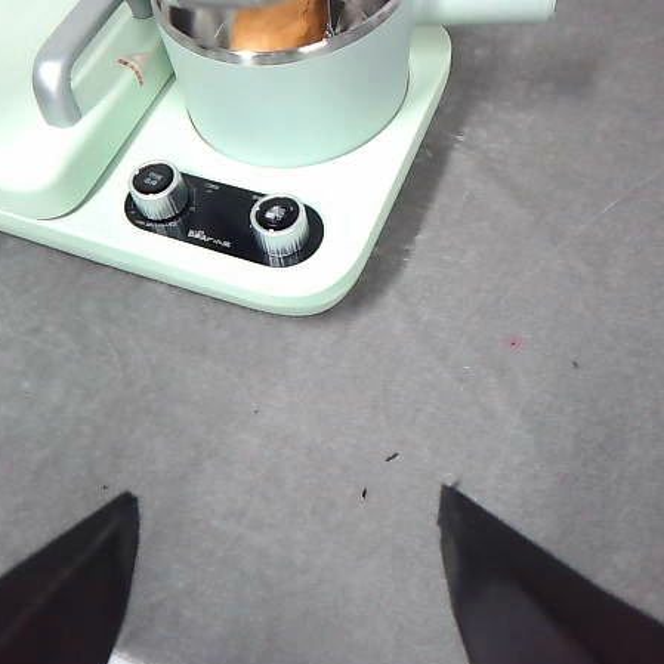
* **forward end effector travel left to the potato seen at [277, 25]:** 31.9 cm
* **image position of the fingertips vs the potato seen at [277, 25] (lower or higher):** lower
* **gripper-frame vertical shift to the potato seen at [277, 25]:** 10.8 cm up
